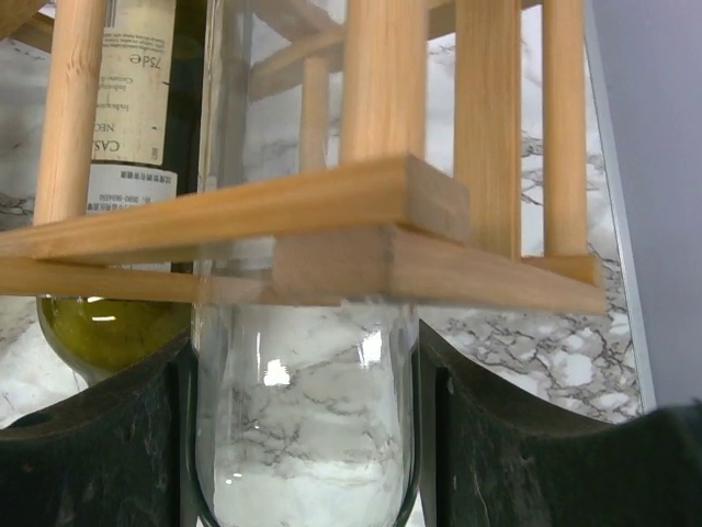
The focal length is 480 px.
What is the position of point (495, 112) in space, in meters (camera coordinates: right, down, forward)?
(0.043, -0.046, 0.146)

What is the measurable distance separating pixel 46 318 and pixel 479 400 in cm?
17.9

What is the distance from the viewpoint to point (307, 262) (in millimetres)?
61

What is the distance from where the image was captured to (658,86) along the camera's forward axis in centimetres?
32.9

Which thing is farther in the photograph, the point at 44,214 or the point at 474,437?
the point at 44,214

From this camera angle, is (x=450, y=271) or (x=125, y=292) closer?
(x=450, y=271)

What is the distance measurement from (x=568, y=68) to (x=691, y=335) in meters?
0.253

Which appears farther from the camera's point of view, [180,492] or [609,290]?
[609,290]

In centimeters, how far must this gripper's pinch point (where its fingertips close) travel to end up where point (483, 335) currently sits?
19.0

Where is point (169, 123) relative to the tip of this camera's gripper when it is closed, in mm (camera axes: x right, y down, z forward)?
(-58, -74, 32)

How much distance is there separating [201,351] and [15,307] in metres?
0.222

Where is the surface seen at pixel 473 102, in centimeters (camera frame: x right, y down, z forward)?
(3.8, -5.0, 15.0)

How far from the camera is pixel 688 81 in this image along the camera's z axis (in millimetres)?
312

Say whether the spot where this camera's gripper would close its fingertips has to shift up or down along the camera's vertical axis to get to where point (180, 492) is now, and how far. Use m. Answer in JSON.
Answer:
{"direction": "down", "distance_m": 0.029}

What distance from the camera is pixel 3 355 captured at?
264 mm

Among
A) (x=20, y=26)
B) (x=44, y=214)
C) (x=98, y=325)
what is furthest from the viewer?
(x=20, y=26)

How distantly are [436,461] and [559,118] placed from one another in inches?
4.49

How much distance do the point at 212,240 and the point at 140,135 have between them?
12.5 centimetres

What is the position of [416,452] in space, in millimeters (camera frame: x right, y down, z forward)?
(15, 45, 112)

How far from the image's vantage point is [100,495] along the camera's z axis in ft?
0.212

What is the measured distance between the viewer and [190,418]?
10.5cm

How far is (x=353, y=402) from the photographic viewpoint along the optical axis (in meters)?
0.103

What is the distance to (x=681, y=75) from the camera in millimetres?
316

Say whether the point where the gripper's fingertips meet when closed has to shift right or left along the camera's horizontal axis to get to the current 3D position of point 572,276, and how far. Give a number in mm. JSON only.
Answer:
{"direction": "right", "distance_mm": 75}

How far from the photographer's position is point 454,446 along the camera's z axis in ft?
0.273

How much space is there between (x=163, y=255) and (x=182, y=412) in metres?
0.036

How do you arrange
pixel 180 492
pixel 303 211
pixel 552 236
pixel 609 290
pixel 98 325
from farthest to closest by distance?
1. pixel 609 290
2. pixel 98 325
3. pixel 552 236
4. pixel 180 492
5. pixel 303 211
